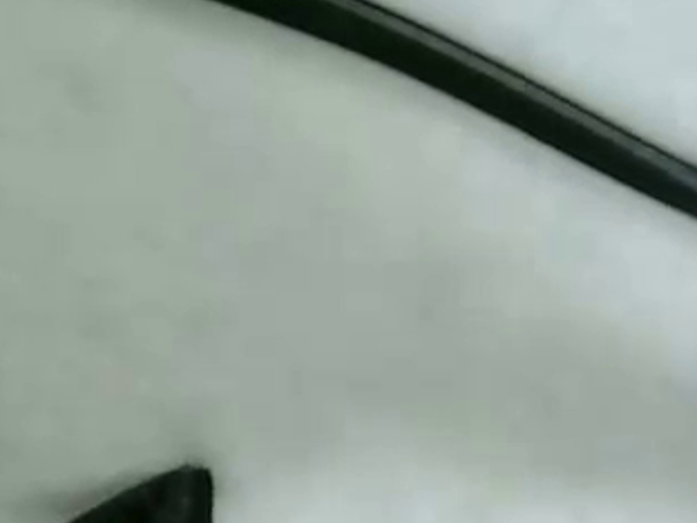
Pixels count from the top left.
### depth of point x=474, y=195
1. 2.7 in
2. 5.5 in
2

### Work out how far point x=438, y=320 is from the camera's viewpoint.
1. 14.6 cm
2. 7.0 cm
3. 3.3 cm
1

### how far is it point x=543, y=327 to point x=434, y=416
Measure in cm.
2.0 cm

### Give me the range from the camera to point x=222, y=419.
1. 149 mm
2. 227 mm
1

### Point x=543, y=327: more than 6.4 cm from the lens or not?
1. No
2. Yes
2

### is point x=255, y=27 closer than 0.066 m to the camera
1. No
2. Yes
1

